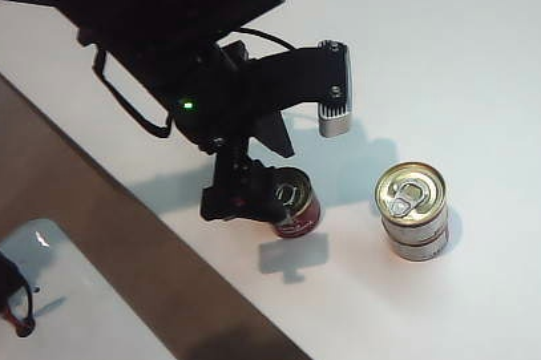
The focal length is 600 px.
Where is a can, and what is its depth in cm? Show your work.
Position in the image: (294, 191)
Edges: (296, 236), (299, 170)
Apparent span = sqrt((299 - 296)**2 + (236 - 170)**2) = 66 px
Actual span ~ 5.9 cm
Distance from the camera = focal length * actual span / apparent span = 600 * 5.9 / 66 = 53.6 cm
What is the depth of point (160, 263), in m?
1.470
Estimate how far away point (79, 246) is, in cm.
60.4
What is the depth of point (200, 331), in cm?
137.0
